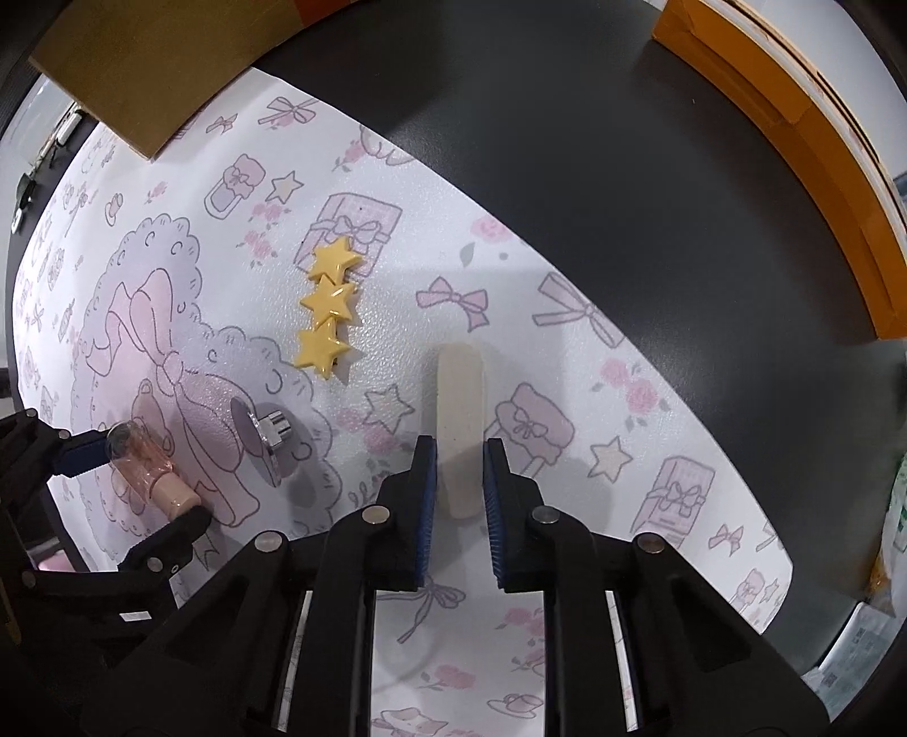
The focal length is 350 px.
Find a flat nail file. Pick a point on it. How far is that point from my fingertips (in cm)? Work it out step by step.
Where the fingertips would meet: at (458, 455), depth ≈ 12.9 cm
Flat nail file: at (462, 420), depth ≈ 12.9 cm
Ahead = object depth − fingertip depth = 12.9 − 12.9 = 0.0 cm
Right of the fingertips ≈ 0.2 cm
Down from the fingertips ≈ -1.4 cm
Straight-line distance = √(ahead² + right² + down²) = √(0.0² + 0.2² + (-1.4)²) = 1.4 cm
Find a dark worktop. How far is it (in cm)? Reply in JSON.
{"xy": [596, 170], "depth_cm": 14.1}
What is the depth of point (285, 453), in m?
0.131
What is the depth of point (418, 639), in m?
0.123
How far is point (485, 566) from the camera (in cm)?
12.6
